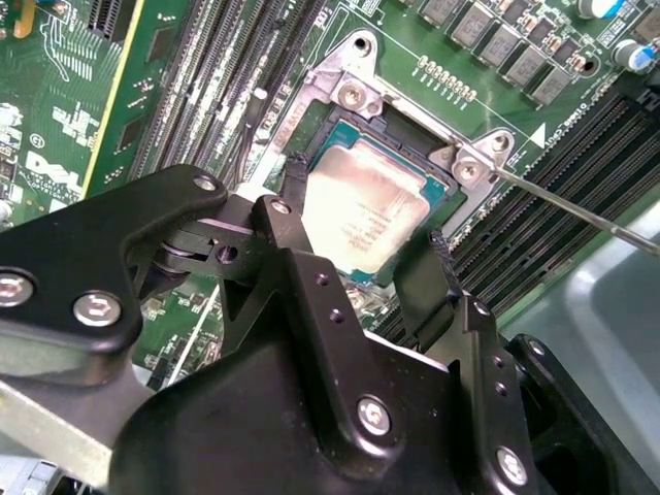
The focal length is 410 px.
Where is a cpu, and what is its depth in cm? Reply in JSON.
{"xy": [361, 206], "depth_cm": 14.4}
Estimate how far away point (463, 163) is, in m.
0.135
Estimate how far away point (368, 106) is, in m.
0.130
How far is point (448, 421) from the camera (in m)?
0.078
